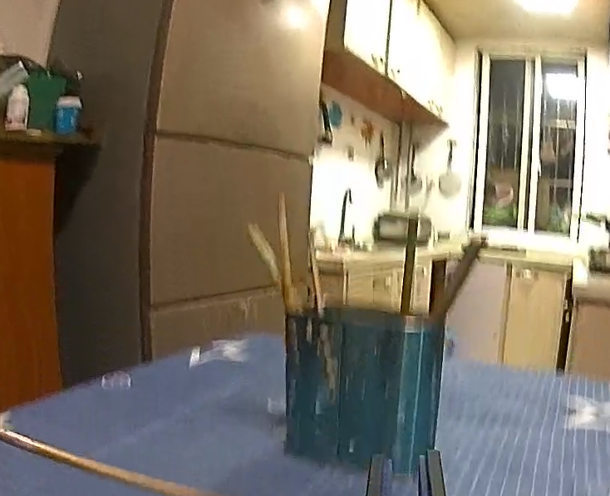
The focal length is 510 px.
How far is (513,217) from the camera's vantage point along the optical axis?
3444 millimetres

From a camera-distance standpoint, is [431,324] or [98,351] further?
[98,351]

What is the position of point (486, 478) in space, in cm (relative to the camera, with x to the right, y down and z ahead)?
(15.7, 20.2, 39.9)

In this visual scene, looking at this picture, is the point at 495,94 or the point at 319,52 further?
the point at 495,94

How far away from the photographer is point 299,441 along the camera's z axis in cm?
45.6

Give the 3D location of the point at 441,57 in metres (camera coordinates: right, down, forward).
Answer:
(0.859, -1.310, 3.217)

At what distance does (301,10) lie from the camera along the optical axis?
1322 mm

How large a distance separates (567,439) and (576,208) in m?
3.204

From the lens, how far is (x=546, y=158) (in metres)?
3.321

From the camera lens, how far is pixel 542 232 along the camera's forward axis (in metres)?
3.346

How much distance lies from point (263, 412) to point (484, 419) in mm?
254

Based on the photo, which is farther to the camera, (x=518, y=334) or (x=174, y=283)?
(x=518, y=334)

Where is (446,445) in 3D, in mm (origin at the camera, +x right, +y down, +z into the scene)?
(139, 196, 470)

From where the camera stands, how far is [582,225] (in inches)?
125.17

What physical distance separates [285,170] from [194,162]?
32.2 cm

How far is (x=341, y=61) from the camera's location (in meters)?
2.240

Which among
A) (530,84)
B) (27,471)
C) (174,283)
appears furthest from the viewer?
(530,84)

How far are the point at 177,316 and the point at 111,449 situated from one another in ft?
2.027

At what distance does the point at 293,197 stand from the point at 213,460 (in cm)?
100.9

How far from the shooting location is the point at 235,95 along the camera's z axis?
1.164 meters

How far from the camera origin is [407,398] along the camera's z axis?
40.1 cm

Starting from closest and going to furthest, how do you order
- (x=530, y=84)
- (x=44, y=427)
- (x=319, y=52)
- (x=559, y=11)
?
1. (x=44, y=427)
2. (x=319, y=52)
3. (x=559, y=11)
4. (x=530, y=84)

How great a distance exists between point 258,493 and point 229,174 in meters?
0.880
